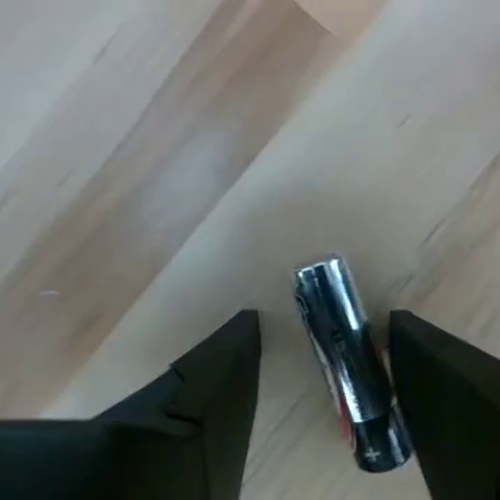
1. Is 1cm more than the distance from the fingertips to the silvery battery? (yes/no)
No.
